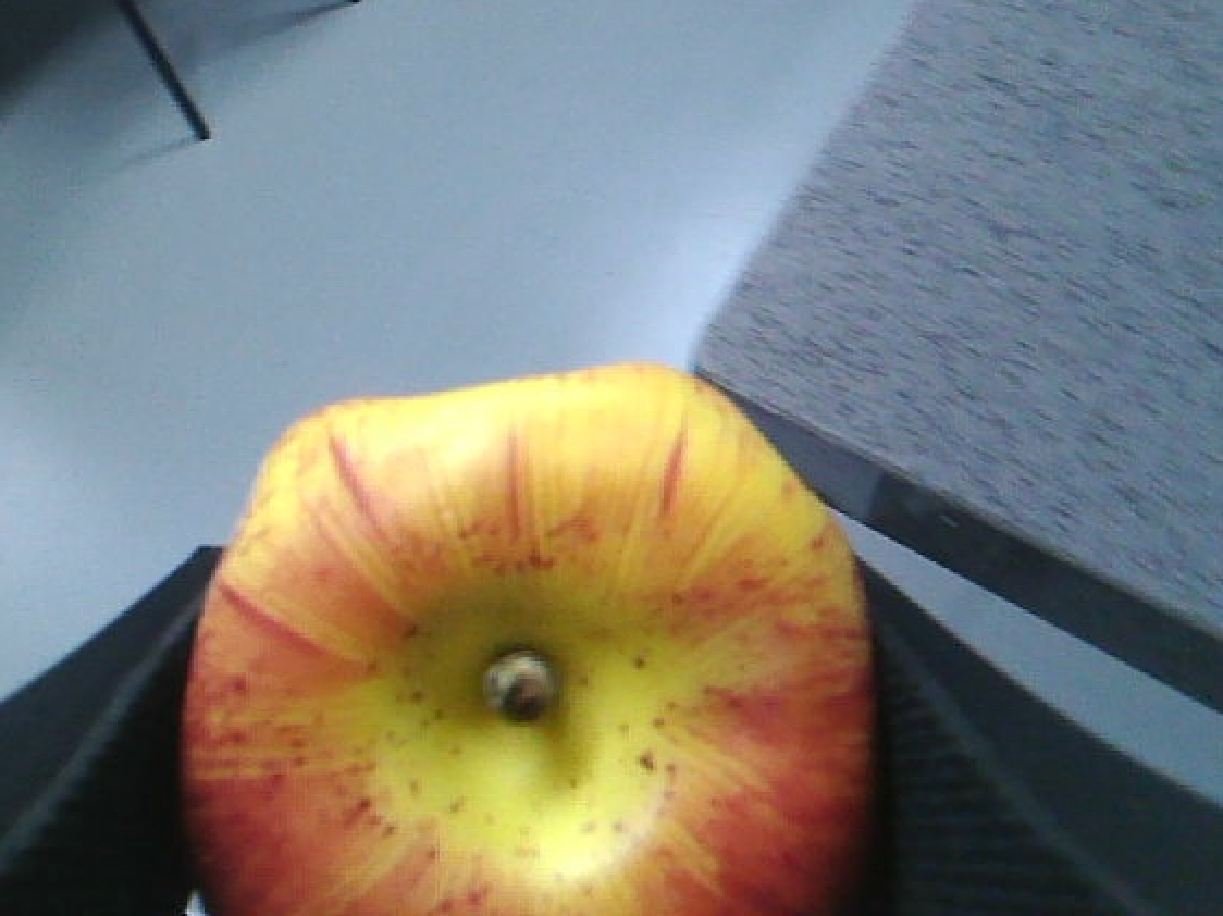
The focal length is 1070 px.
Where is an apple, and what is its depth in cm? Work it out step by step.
Position in the image: (532, 645)
Opposite edges: (196, 639), (867, 639)
Size in the image = 867 - 196 = 671 px
Real size ≈ 5.8 cm
Depth = focal length × real size / size in the image = 1070 × 5.8 / 671 = 9.2 cm
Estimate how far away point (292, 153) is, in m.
1.532
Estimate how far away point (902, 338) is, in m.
0.322
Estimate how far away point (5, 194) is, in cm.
151.8
